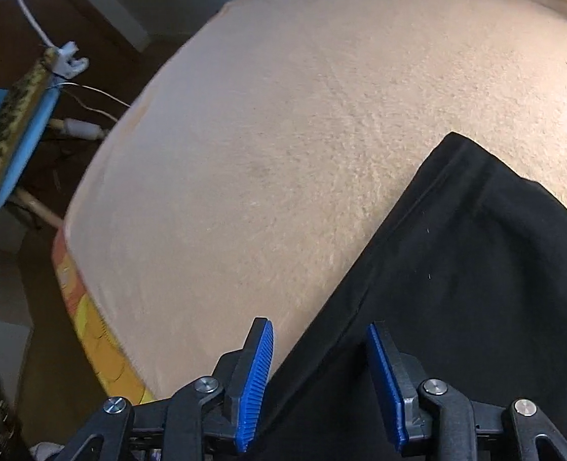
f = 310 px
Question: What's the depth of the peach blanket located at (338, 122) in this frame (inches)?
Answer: 7.9 inches.

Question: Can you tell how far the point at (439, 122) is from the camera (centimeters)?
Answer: 17.4 centimeters.

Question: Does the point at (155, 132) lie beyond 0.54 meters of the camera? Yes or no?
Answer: No.

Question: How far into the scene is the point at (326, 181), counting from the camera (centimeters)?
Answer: 19.0 centimeters.

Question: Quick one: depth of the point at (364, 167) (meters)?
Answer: 0.184 meters.

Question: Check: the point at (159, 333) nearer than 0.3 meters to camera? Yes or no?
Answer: Yes.

